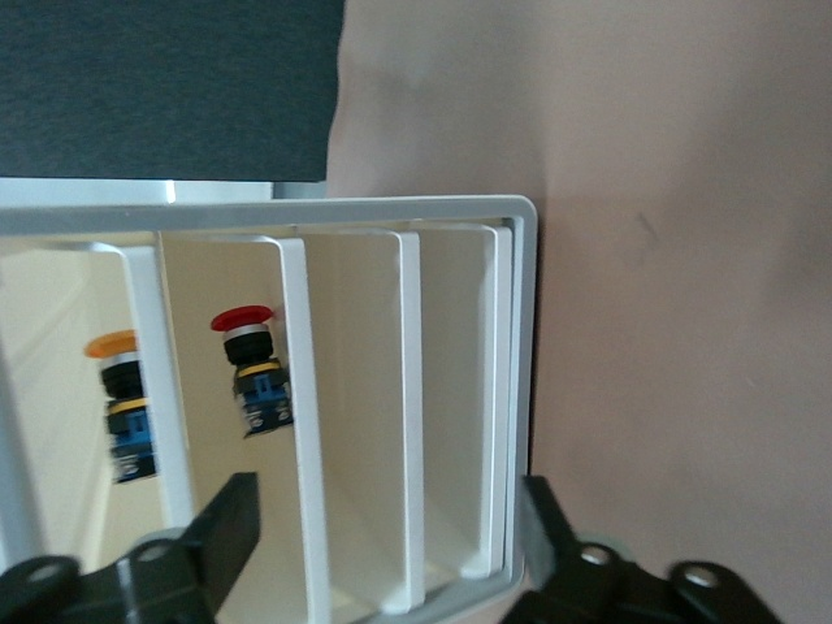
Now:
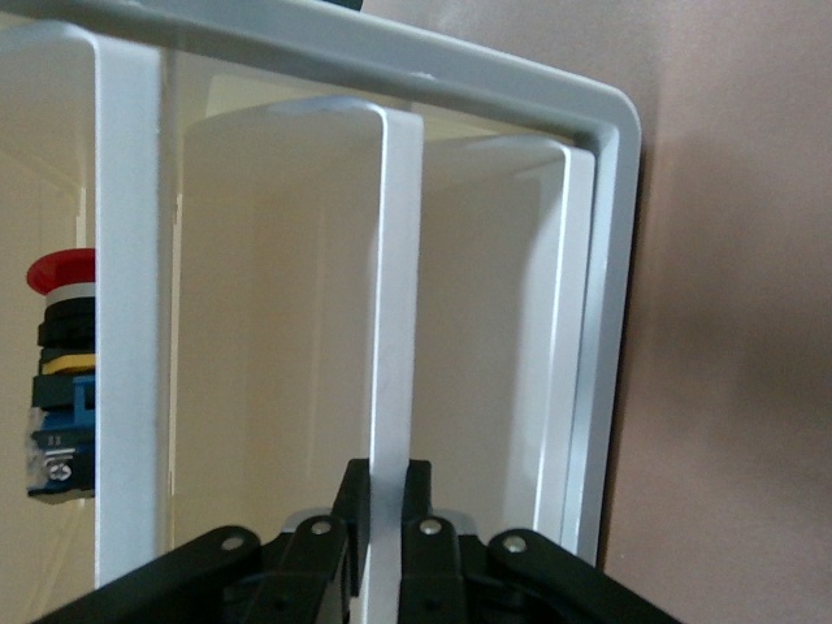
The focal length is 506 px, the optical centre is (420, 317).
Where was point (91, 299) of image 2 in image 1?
[246, 336]
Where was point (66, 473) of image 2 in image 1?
[254, 427]
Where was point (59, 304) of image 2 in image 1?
[229, 341]
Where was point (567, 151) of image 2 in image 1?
[495, 231]
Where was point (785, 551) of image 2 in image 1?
[600, 431]
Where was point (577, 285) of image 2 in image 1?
[507, 302]
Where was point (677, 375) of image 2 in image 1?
[559, 349]
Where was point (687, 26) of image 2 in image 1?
[557, 158]
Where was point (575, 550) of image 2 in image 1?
[515, 442]
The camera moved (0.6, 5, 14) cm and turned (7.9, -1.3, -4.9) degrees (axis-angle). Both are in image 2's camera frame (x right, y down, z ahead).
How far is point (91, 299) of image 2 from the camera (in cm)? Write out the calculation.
In image 1: (246, 336)
Lens distortion: small
Without the rotation = (246, 336) rotated by (-7.9, 1.3, 4.9) degrees = (253, 392)
Disparity in x = 253 − 91 = 162 px
Pixels from centre = 253 − 420 = -167 px
Depth = (focal length × move right − pixels from centre × move ahead) / disparity = (506 × 0.6 − (-167) × 14) / 162 = (303.6 − (-2338)) / 162 = 2641.6 / 162 = 16.3 cm
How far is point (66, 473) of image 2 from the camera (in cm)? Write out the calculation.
In image 1: (254, 427)
Lens distortion: small
Without the rotation = (254, 427) rotated by (-7.9, 1.3, 4.9) degrees = (248, 487)
Disparity in x = 248 − 66 = 182 px
Pixels from centre = 248 − 420 = -172 px
Depth = (focal length × move right − pixels from centre × move ahead) / disparity = (506 × 0.6 − (-172) × 14) / 182 = (303.6 − (-2408)) / 182 = 2711.6 / 182 = 14.9 cm
